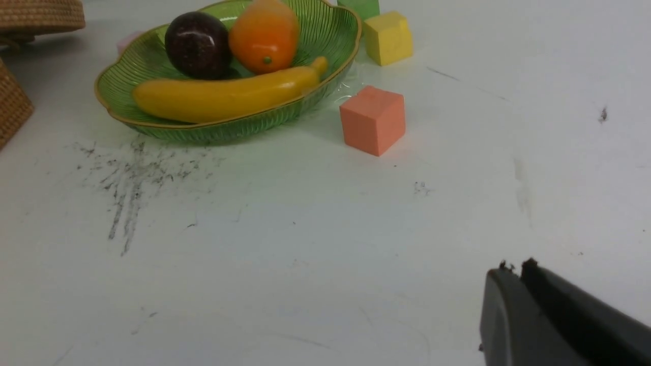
**Question:** how far away is the surface at column 326, row 300 from the camera in this shot
[mm]
**Answer:** 264 millimeters.

**Question:** Estimate how far the surface at column 51, row 298 lies from the surface at column 626, row 247 in the physical scene. [mm]
**Answer:** 349 millimeters.

**Question:** Point to an orange cube.
**Answer:** column 373, row 120

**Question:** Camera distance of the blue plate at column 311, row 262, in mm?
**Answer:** Not in frame.

